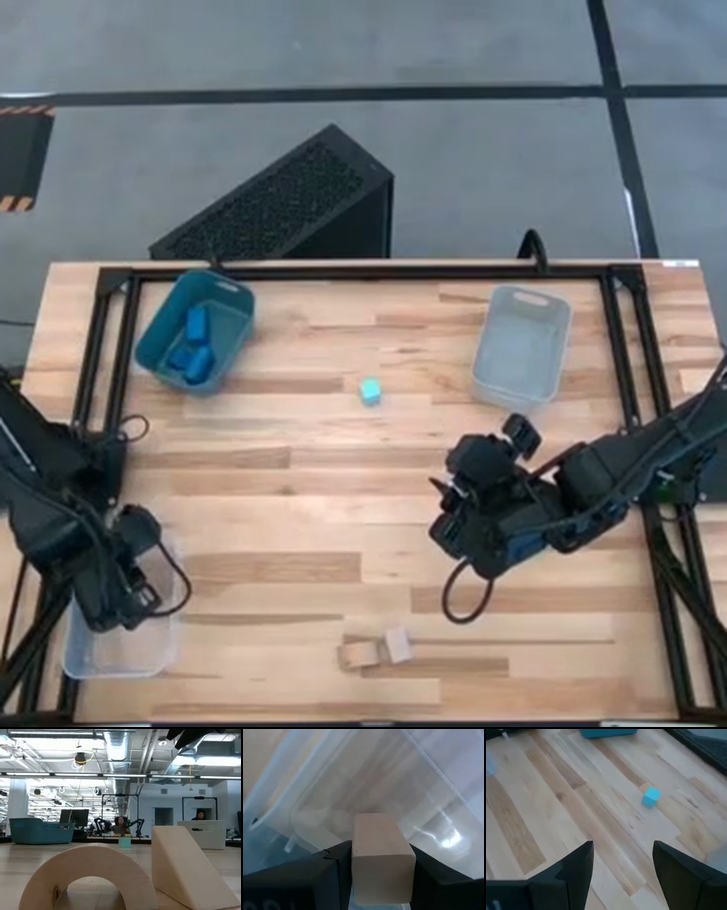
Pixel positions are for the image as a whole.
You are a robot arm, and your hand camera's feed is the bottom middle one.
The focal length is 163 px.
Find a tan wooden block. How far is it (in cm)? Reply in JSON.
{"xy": [379, 842], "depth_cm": 8.7}
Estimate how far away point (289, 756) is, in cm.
11.7
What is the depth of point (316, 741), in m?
0.114
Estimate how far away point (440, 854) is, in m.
0.170
